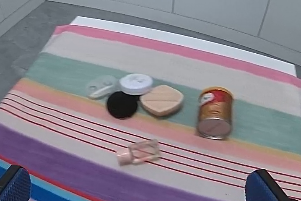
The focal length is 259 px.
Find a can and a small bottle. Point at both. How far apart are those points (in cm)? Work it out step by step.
Can: pixel (213, 112), depth ~ 36.1 cm
Small bottle: pixel (139, 154), depth ~ 36.7 cm
Difference in the image plane ~ 12.3 cm
Depth difference = 36.7 - 36.1 = 0.6 cm
Straight-line distance = sqrt(difference in the image plane**2 + depth difference**2) = sqrt(12.3**2 + 0.6**2) = 12.3 cm
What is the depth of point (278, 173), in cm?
34.2
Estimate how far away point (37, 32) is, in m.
1.370
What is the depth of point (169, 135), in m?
0.395
